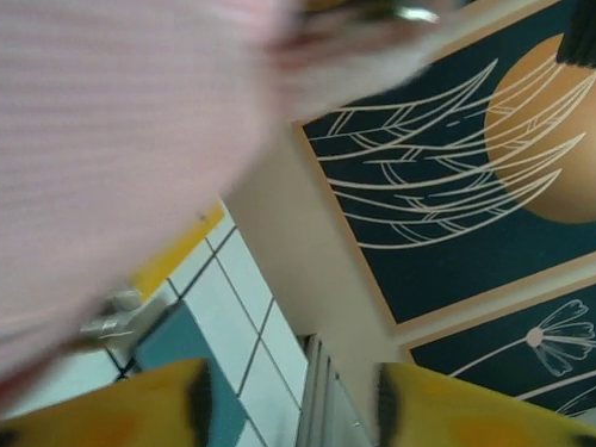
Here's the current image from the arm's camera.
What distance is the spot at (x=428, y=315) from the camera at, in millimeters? It's 665 mm away.
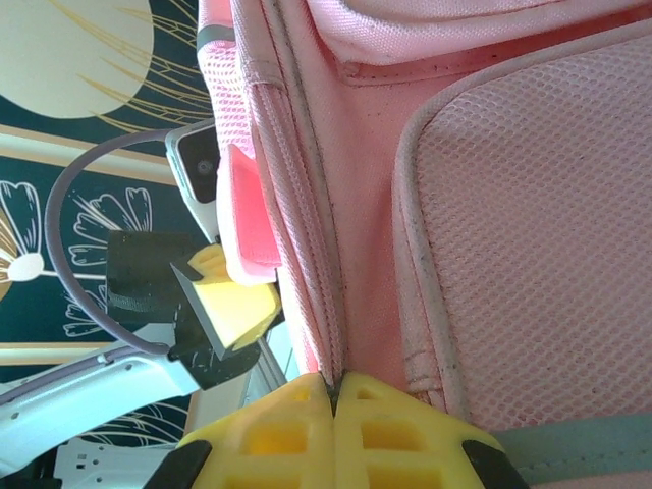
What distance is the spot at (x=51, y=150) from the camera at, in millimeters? It's 583 mm away.
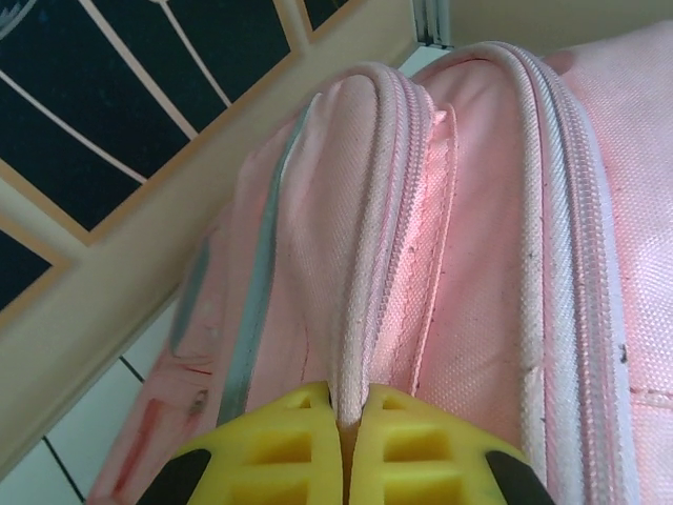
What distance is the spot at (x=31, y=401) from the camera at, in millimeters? It's 415 mm away.
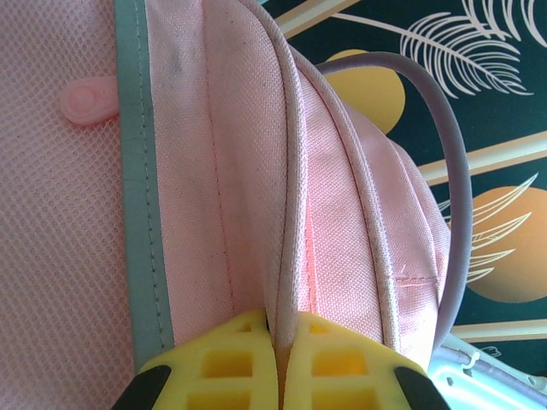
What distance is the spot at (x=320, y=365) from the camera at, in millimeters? It's 73 mm away.
